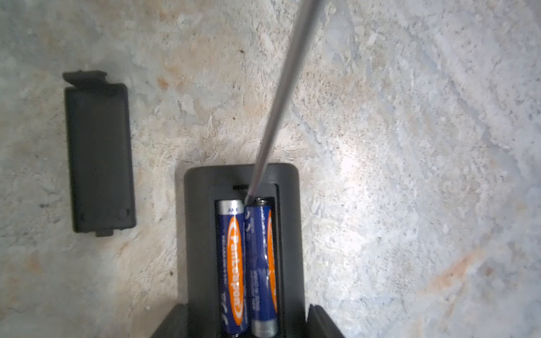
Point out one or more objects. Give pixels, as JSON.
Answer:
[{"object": "screwdriver", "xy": [285, 73]}]

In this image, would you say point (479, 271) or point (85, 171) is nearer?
point (85, 171)

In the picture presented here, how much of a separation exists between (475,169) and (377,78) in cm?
6.0

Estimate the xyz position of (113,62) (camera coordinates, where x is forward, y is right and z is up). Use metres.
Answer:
(0.096, -0.065, 0.041)

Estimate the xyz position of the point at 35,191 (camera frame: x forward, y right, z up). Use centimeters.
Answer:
(8.8, -9.4, -0.8)

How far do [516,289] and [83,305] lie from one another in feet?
0.620

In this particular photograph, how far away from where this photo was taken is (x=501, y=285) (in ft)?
0.403

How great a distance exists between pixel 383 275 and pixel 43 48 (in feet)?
0.553

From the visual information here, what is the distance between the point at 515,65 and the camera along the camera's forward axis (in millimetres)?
130

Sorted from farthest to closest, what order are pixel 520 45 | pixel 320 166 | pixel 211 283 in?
pixel 520 45 → pixel 320 166 → pixel 211 283

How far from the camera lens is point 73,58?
0.093 meters

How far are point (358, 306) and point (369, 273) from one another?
1.4 cm

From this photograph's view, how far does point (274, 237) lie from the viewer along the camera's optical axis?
0.090 meters

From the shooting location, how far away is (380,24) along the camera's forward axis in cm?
11.9

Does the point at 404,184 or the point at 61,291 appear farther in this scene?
the point at 404,184

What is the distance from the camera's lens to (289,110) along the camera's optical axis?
0.109m

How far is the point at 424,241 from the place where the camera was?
0.385ft

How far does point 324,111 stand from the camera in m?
0.112
